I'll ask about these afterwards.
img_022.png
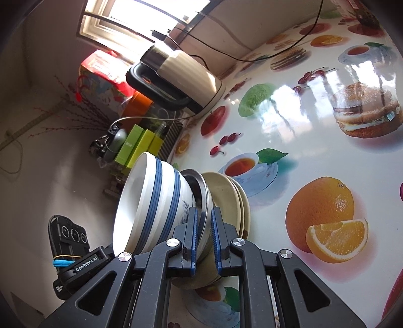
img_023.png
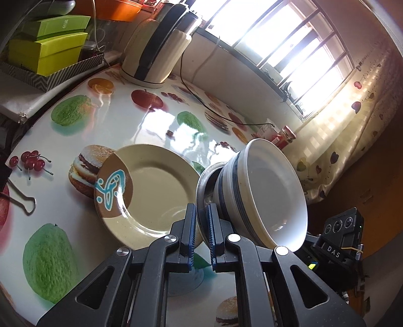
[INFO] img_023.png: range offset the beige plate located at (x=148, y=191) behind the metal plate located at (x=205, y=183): 0.05 m
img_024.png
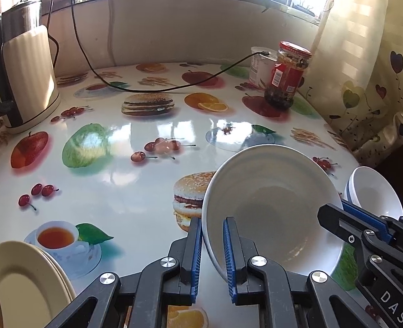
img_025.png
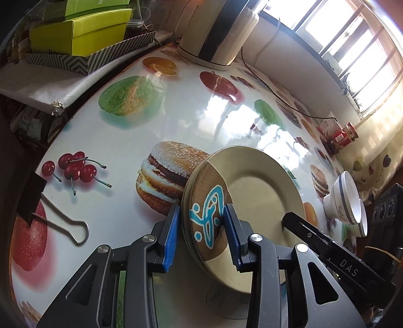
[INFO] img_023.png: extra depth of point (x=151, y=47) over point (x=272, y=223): 0.08 m
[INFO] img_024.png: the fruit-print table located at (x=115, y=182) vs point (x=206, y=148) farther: Point (x=206, y=148)
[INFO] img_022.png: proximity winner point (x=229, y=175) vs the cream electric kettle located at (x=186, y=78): Point (x=229, y=175)
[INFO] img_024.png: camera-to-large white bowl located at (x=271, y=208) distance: 0.15 m
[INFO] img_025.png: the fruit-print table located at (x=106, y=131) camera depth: 0.14 m
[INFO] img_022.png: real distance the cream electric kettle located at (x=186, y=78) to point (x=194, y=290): 0.43 m
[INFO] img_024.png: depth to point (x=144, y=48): 0.44 m
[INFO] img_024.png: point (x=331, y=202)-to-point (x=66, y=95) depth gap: 0.21 m
